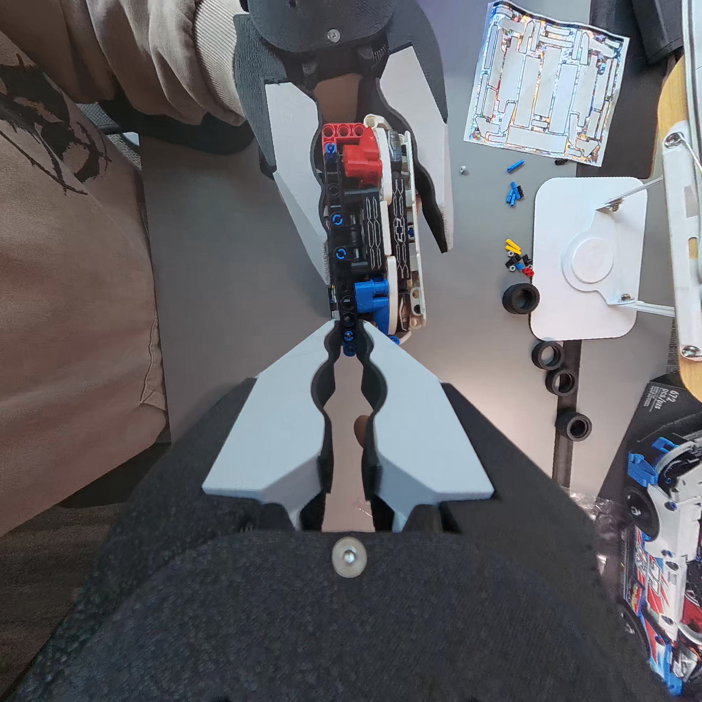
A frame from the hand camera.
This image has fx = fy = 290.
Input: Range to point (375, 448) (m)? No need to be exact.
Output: 0.07
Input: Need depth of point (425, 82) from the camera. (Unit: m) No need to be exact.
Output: 0.15
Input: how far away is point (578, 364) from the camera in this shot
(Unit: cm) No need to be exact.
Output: 45
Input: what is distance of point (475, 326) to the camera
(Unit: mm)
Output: 431
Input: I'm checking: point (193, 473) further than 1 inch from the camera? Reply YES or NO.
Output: YES
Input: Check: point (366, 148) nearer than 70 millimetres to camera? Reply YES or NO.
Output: NO
